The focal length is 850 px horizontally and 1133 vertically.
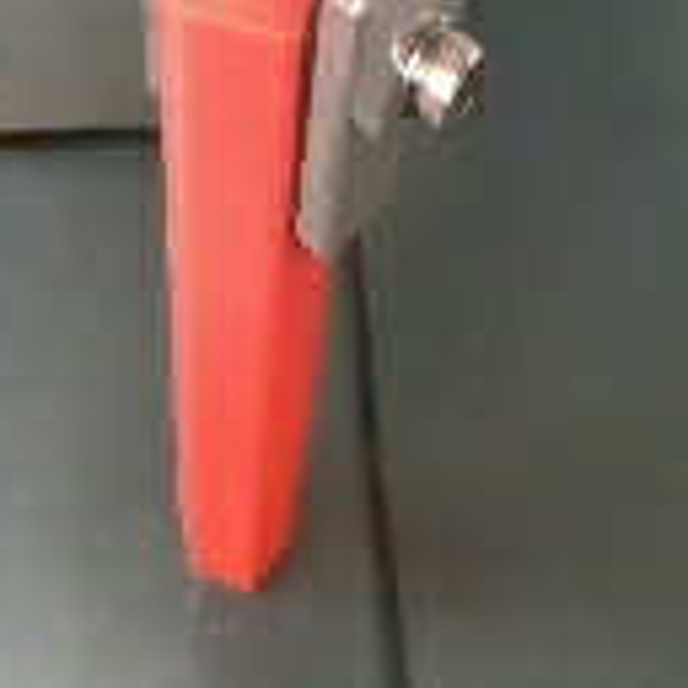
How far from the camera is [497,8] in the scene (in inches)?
10.85

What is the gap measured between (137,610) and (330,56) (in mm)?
150

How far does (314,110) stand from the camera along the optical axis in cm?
12.3

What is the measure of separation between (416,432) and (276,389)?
7.8 cm

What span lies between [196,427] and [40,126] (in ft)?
0.495

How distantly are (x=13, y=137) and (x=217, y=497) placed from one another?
0.162 meters

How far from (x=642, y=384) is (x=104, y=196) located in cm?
18.2

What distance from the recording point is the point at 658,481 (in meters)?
0.197

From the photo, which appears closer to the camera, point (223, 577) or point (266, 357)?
point (266, 357)

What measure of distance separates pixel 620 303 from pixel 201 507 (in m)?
0.109

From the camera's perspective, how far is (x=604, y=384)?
21.2 cm

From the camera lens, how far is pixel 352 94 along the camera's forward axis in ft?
0.387

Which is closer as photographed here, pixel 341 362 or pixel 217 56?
pixel 217 56

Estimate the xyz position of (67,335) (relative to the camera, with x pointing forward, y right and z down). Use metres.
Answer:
(0.265, -0.090, -0.002)

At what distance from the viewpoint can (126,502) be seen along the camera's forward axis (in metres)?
0.242

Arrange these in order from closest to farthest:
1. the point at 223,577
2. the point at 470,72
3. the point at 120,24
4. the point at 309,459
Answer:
1. the point at 470,72
2. the point at 223,577
3. the point at 309,459
4. the point at 120,24

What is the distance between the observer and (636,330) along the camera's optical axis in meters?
0.211

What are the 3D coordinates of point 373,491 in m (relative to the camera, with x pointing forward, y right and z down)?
(0.254, 0.008, 0.032)

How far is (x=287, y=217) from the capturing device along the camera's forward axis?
138mm

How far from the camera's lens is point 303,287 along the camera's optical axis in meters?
0.159

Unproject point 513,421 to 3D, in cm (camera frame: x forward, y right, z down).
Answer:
(22.4, 4.2, 1.5)

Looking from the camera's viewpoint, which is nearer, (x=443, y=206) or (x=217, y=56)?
(x=217, y=56)

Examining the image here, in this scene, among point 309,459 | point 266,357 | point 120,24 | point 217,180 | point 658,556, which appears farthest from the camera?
point 120,24
